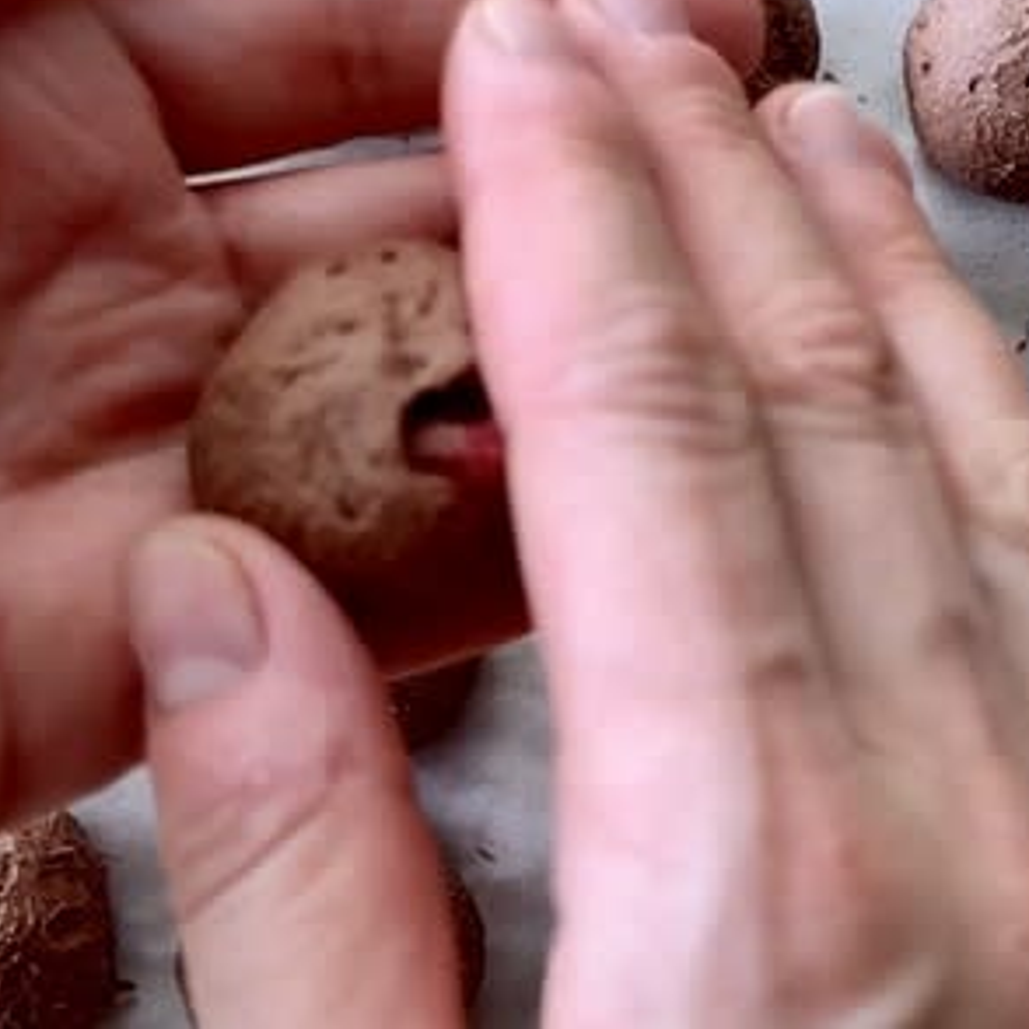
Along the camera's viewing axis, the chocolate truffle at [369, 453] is 28.3 cm out.
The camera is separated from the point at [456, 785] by 38.9 cm.
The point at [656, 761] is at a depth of 23.8 cm.
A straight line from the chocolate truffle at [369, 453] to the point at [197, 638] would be 2.2 cm long.
